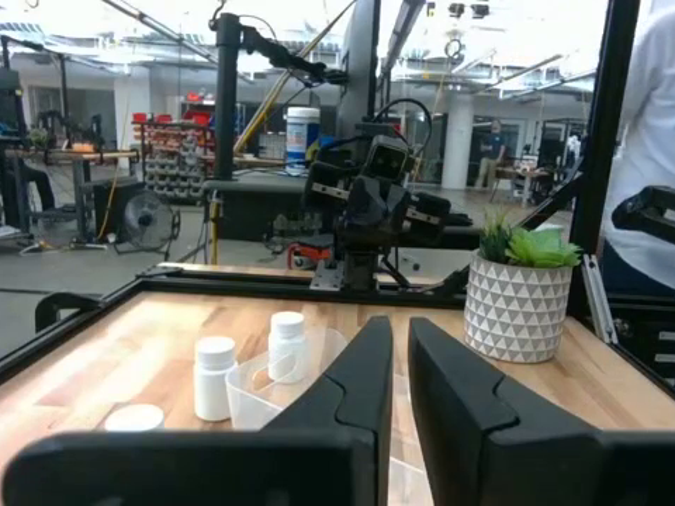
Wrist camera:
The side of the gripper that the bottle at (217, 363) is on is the left.
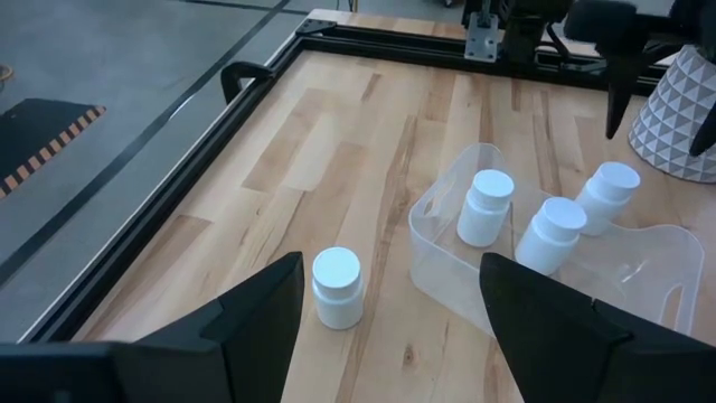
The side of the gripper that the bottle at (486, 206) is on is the right.
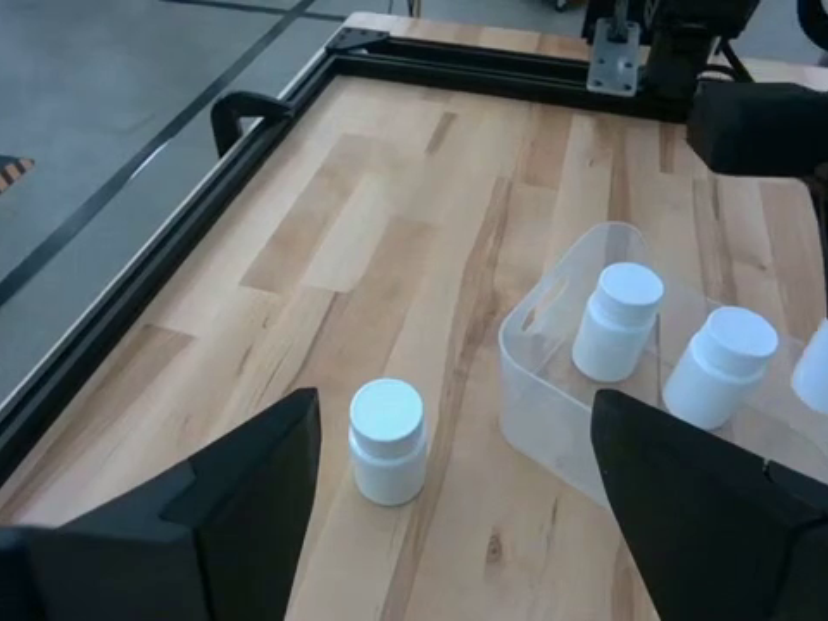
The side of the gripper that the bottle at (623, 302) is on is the right.
